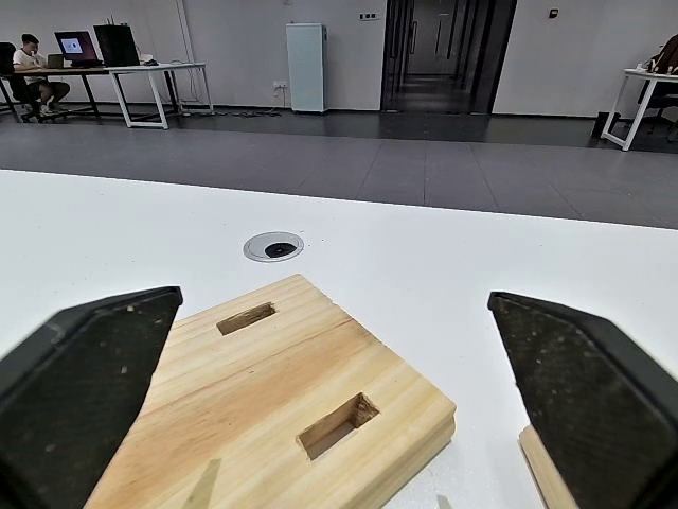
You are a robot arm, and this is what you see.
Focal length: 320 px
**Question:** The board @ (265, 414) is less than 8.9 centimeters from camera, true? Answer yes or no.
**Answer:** No

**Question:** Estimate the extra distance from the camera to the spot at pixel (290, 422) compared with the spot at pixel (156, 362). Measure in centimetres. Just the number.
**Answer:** 5.4

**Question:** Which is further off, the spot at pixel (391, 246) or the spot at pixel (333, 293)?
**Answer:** spot at pixel (391, 246)

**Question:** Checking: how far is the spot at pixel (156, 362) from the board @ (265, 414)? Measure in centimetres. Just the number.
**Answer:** 7.1

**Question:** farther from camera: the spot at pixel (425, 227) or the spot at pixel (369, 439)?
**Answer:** spot at pixel (425, 227)

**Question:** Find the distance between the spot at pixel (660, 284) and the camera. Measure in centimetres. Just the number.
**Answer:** 27.4

